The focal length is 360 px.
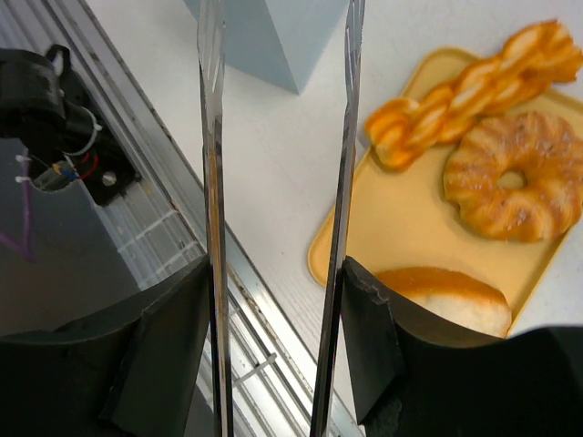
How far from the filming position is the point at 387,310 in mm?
87

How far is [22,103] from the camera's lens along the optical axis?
344 millimetres

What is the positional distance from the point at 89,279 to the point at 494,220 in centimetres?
48.3

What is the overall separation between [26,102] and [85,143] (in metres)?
0.11

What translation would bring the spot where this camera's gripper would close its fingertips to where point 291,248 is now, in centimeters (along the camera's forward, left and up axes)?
(27.1, -0.6, -1.3)

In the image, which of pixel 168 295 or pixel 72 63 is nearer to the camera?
pixel 168 295

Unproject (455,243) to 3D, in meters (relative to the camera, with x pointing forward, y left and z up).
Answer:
(0.386, -0.178, -0.021)

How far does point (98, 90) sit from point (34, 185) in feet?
0.52

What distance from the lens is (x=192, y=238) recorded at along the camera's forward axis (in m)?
0.45

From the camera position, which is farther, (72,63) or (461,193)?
(72,63)

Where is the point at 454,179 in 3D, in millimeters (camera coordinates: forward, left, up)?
(364, -166, 45)

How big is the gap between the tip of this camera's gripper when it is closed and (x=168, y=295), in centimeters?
5.8

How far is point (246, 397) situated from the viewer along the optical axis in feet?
1.36

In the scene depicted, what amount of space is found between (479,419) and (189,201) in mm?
445

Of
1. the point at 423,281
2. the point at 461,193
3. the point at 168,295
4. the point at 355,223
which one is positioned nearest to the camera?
the point at 168,295

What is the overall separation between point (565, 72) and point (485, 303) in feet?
0.79

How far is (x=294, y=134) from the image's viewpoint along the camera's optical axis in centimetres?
43.4

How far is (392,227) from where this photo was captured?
15.71 inches

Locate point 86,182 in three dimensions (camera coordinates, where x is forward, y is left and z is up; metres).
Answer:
(0.468, 0.271, 0.055)

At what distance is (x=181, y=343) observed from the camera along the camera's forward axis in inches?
4.17

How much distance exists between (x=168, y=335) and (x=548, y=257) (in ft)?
1.31

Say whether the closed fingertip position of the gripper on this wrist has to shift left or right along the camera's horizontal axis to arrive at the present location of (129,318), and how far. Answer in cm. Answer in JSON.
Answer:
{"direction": "left", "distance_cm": 3.1}

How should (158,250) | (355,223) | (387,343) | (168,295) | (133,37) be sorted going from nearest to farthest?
(387,343) → (168,295) → (355,223) → (158,250) → (133,37)

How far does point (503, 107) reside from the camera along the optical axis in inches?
14.29

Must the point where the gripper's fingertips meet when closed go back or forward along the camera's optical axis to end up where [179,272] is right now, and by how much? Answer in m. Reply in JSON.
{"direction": "back", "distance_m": 0.028}

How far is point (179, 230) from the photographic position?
45.3 cm

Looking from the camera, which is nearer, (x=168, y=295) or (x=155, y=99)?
(x=168, y=295)
